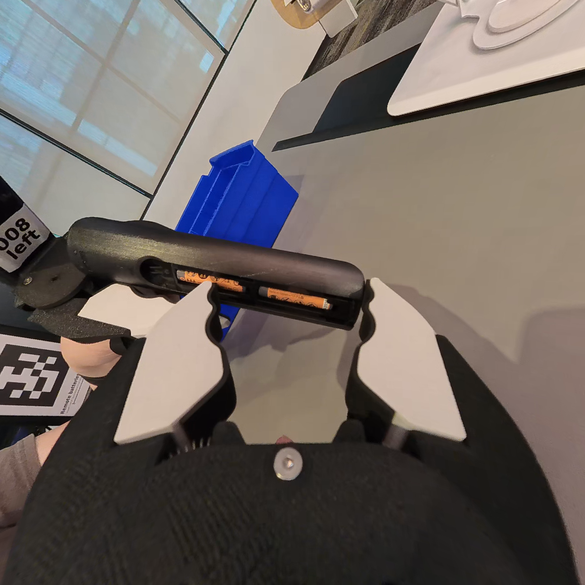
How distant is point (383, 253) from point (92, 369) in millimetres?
292

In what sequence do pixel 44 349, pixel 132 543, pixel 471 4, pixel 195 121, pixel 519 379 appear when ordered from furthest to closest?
pixel 195 121 → pixel 44 349 → pixel 471 4 → pixel 519 379 → pixel 132 543

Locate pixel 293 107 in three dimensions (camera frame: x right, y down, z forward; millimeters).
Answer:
(3, -412, 546)

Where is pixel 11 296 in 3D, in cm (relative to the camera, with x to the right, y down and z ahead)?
(-120.4, 1.8, 105.0)

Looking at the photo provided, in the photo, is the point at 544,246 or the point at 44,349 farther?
the point at 44,349

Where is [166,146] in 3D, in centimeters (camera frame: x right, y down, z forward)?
(-122.0, -142.1, 238.2)

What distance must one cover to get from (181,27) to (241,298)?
3208 millimetres

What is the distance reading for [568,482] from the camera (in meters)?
0.11

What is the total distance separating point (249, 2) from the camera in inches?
91.13

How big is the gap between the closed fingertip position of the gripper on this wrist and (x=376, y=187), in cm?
19.0

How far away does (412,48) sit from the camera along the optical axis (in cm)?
31.2

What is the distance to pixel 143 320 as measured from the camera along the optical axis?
0.479ft

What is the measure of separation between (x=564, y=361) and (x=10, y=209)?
12.82 inches

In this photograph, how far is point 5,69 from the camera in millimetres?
1773

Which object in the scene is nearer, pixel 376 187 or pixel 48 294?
pixel 48 294

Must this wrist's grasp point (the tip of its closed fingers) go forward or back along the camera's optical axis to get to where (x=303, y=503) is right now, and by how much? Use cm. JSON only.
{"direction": "back", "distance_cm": 10.0}

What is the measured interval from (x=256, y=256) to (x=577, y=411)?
0.573 ft

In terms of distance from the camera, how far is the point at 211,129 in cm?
247.1

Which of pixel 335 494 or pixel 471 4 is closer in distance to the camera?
pixel 335 494

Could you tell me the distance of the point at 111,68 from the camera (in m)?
2.03

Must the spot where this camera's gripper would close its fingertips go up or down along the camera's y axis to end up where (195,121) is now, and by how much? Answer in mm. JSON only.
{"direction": "up", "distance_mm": 1656}

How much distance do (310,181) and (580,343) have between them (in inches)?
13.43

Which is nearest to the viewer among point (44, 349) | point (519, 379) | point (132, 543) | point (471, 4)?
point (132, 543)

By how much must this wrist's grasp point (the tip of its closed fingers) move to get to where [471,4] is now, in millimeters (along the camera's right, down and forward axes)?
(185, -289, 107)

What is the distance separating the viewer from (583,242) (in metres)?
0.14

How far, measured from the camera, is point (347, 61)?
434 millimetres

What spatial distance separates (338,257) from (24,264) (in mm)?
260
